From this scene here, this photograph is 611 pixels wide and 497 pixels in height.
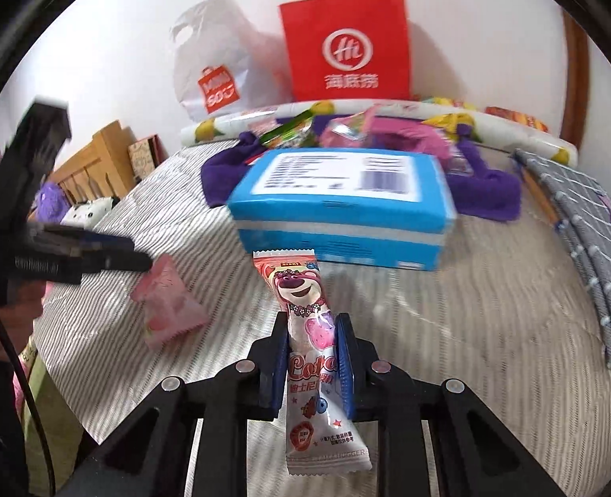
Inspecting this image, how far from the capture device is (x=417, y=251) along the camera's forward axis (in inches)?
6.14

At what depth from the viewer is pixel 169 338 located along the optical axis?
15.3 cm

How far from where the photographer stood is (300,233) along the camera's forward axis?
0.571 feet

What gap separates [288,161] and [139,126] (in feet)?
2.851

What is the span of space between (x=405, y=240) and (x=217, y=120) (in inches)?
17.81

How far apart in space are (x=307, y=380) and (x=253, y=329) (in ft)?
0.239

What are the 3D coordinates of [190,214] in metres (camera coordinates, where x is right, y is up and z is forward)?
(-0.140, 0.042, 0.274)

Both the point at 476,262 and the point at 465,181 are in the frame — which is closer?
the point at 476,262

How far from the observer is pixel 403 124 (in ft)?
0.742

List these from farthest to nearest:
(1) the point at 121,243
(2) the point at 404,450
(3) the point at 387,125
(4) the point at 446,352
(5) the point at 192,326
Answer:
(3) the point at 387,125 → (1) the point at 121,243 → (5) the point at 192,326 → (4) the point at 446,352 → (2) the point at 404,450

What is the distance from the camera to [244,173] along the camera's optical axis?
0.824ft

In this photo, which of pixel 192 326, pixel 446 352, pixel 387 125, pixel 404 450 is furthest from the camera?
pixel 387 125

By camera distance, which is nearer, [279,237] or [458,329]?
[458,329]

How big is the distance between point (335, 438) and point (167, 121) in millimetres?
899

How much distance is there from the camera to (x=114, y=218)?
0.322 metres

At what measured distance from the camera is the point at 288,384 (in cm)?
9.3

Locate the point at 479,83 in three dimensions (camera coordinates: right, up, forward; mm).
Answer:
(393, 388, 357)

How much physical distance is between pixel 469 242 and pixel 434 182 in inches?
2.97

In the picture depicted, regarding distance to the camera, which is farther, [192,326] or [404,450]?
[192,326]

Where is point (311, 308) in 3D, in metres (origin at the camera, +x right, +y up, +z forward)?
(0.003, -0.028, 0.113)

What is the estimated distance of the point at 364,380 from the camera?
0.071 m

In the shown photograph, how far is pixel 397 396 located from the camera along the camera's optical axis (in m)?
0.060
